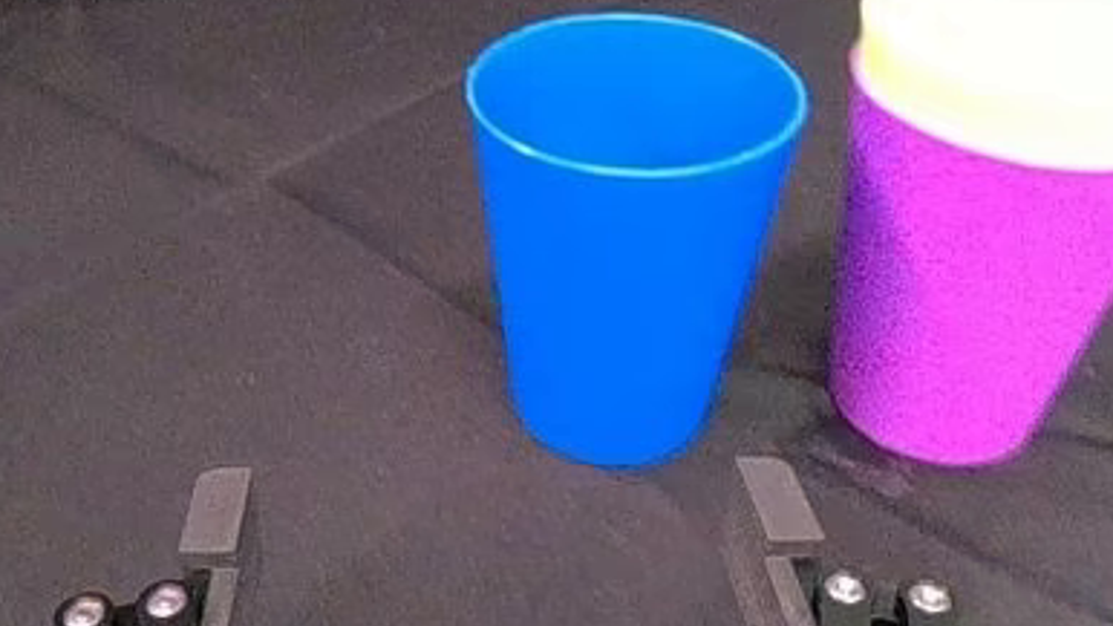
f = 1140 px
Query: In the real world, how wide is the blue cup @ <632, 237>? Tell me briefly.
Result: Probably around 0.056 meters.
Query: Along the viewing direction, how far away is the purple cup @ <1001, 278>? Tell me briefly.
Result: Depth: 0.206 meters.
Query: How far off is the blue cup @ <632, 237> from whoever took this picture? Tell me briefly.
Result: 0.200 meters, roughly.
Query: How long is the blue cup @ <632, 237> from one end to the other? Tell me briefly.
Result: Approximately 0.094 meters.
